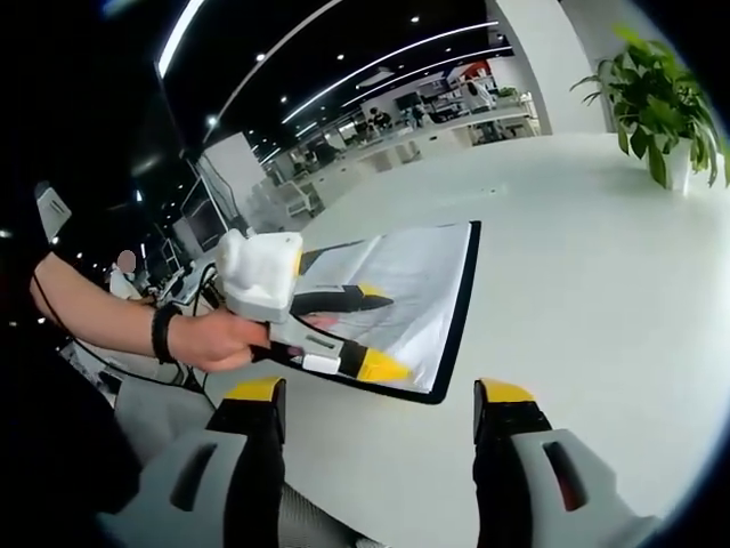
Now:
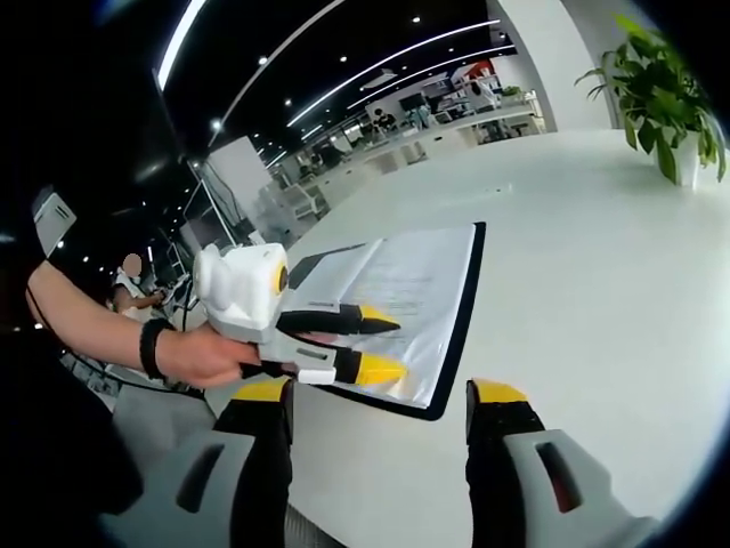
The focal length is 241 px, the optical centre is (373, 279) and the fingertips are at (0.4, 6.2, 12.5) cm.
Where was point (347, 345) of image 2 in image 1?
[352, 337]
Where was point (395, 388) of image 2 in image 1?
[396, 380]
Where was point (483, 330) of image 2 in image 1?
[480, 324]
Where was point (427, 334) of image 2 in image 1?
[426, 327]
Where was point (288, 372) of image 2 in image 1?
[293, 357]
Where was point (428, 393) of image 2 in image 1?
[429, 379]
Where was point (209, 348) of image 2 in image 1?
[221, 331]
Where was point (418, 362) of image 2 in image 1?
[418, 353]
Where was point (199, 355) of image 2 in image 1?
[210, 338]
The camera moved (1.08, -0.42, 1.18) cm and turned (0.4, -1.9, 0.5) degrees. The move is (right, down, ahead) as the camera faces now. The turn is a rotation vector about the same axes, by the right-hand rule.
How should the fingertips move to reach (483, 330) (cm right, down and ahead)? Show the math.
In image 1: (480, 324)
Lens distortion: small
Without the rotation = (480, 324) rotated by (-0.4, 1.9, -0.5) degrees = (490, 325)
Parallax in x = 490 - 483 = 7 px, too small to triangulate
Estimated depth ≈ 21.7 cm
Right of the camera ≈ 10.8 cm
Down from the camera ≈ 5.1 cm
From the fingertips = (right, down, depth) - fingertips = (10.8, 5.1, 21.7) - (0.4, 6.2, 12.5) = (10.4, -1.1, 9.2) cm
Is that point where the fingertips would close? no
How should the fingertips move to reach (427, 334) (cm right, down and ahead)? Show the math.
In image 1: (426, 327)
Lens distortion: small
Without the rotation = (426, 327) rotated by (-0.4, 1.9, -0.5) degrees = (435, 329)
Parallax in x = 435 - 427 = 8 px, too small to triangulate
Estimated depth ≈ 23.4 cm
Right of the camera ≈ 5.4 cm
Down from the camera ≈ 5.5 cm
From the fingertips = (right, down, depth) - fingertips = (5.4, 5.5, 23.4) - (0.4, 6.2, 12.5) = (5.0, -0.7, 10.9) cm
Is that point where the fingertips would close? no
